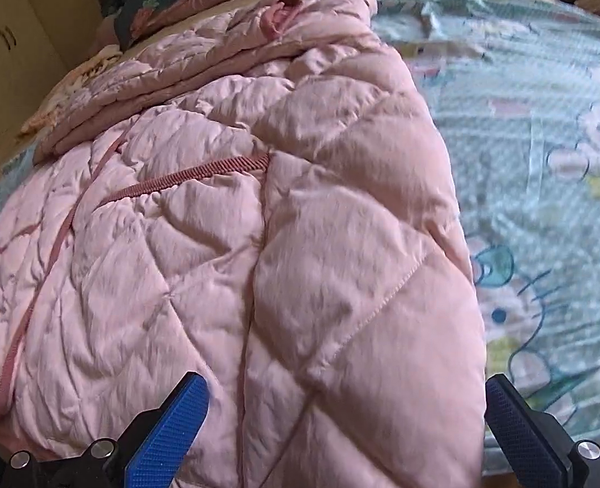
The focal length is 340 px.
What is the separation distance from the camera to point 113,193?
0.707ft

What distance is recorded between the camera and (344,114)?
0.578ft

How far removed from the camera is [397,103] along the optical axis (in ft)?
0.567

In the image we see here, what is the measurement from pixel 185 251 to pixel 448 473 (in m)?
0.140

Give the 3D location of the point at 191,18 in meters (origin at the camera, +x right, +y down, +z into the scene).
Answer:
(-0.432, -0.850, 1.027)

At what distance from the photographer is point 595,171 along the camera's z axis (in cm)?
14.4

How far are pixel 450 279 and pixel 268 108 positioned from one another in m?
0.165

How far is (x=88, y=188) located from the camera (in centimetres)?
24.6

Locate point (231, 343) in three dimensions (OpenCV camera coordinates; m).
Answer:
(-0.026, 0.036, 0.121)

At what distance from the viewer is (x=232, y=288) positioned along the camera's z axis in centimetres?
13.6

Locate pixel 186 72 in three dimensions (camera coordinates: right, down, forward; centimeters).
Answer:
(-12.5, -18.5, 31.9)

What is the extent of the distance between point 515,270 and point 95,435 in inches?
8.21

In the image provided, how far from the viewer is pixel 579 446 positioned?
1.89 inches

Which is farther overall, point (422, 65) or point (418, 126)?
point (422, 65)

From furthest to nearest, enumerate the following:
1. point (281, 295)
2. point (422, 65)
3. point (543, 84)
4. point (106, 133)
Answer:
1. point (106, 133)
2. point (422, 65)
3. point (543, 84)
4. point (281, 295)

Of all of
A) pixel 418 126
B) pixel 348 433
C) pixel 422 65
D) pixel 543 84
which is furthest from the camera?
pixel 422 65

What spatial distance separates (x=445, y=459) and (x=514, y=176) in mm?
156

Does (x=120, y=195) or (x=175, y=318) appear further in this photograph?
(x=120, y=195)

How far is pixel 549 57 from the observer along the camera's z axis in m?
0.243

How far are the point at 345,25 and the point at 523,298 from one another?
30.0 centimetres

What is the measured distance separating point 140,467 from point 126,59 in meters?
1.302

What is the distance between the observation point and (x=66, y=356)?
0.141m

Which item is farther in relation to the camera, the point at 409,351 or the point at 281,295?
the point at 281,295
